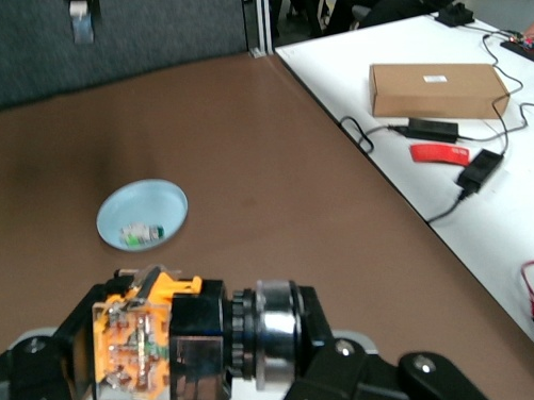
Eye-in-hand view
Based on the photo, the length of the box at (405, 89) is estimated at 11.9 inches.
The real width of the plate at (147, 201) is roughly 7.1 inches.
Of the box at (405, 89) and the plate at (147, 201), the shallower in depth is the plate.
